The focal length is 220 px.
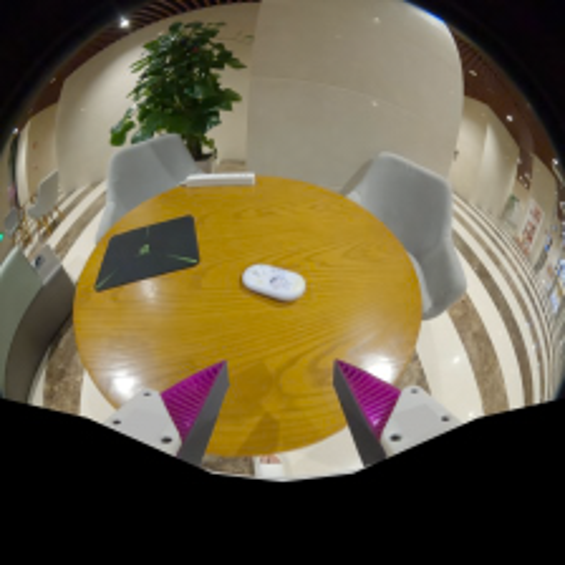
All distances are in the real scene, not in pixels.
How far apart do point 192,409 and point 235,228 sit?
0.447 meters

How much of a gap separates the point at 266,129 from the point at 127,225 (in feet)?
2.696

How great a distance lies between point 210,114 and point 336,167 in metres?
0.937

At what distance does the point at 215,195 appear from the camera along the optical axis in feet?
2.000

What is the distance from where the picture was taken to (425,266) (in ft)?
3.147

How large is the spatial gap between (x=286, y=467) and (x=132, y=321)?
0.915 m

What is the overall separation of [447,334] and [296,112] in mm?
1786

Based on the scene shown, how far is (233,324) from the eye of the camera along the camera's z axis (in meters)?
0.320

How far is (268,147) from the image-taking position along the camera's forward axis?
991 mm

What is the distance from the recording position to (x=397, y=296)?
38.7cm

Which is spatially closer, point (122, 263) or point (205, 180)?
point (122, 263)

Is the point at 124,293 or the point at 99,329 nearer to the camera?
the point at 99,329

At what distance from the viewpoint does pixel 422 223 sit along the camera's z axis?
986 millimetres

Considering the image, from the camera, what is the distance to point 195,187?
64.7 centimetres

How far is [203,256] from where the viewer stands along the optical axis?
0.418 meters

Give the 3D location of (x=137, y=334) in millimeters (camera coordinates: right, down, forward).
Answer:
(-228, 82, 284)

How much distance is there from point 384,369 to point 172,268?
406 mm

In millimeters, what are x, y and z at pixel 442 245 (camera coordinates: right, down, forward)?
(803, -180, 883)

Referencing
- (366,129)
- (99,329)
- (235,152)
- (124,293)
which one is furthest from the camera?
(235,152)

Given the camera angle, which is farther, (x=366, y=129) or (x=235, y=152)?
(x=235, y=152)

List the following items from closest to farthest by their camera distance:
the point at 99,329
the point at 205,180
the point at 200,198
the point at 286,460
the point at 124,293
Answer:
the point at 99,329 → the point at 124,293 → the point at 200,198 → the point at 205,180 → the point at 286,460

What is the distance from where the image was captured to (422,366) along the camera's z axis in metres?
1.129

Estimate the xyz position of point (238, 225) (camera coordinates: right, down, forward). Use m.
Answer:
(-0.104, -0.131, 0.499)
